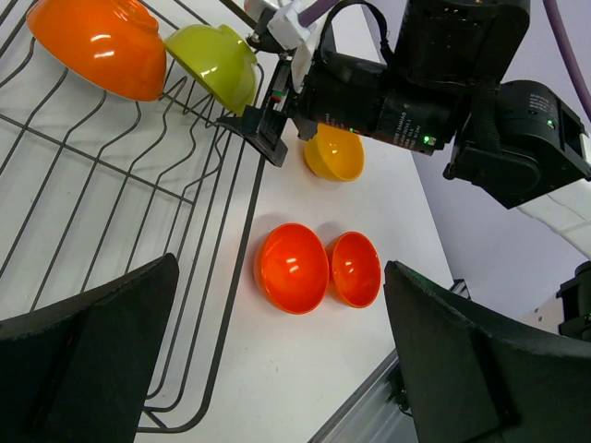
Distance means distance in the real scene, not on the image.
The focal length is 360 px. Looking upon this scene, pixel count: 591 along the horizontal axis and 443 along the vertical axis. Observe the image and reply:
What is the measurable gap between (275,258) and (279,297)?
5.1cm

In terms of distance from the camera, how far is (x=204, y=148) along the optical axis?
456mm

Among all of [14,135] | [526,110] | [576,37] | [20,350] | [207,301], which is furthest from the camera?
[576,37]

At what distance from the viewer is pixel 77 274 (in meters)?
0.334

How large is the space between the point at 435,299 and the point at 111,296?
89mm

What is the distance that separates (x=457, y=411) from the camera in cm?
8.3

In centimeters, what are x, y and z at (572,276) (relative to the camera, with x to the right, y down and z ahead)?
(56.3, 10.7, 72.4)

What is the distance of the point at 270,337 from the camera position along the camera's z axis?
1.534ft

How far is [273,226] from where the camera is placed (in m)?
0.509

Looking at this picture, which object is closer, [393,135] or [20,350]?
[20,350]

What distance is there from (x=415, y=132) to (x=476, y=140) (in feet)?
0.141

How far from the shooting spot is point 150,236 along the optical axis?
38.8 cm

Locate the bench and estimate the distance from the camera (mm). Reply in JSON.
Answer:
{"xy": [388, 221], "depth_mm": 706}

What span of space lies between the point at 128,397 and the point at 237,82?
31.7 centimetres

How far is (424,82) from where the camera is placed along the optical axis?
0.775 feet

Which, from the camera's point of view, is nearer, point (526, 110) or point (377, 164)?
point (526, 110)

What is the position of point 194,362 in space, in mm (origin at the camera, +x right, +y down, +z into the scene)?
(-109, 152, 394)

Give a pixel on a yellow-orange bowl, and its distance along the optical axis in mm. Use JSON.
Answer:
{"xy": [335, 152], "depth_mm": 604}

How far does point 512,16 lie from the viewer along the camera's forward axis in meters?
0.197
